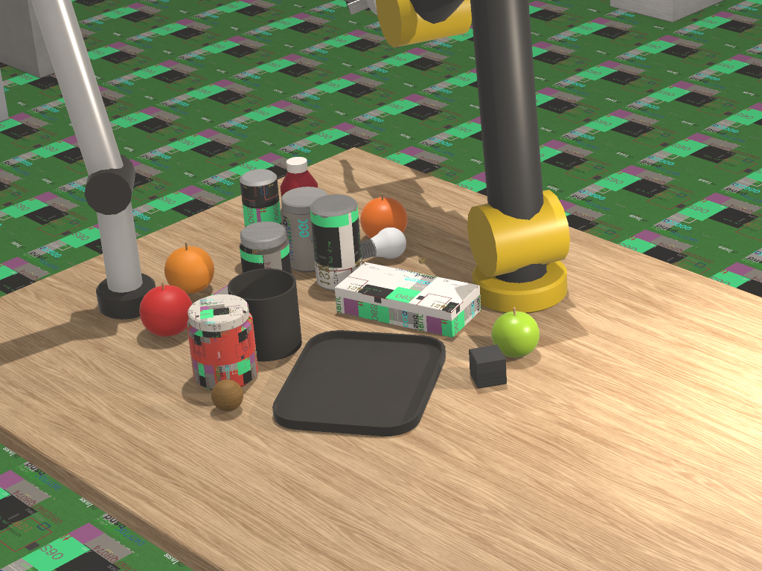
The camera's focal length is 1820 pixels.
Along the camera's viewing axis, the box near x=408, y=299 is 2.41 m out.
The camera sees the point at x=526, y=348 at a depth of 2.31 m.
Measured in 3D, the distance from the tray near x=360, y=383 to the point at x=185, y=450 is 0.25 m.
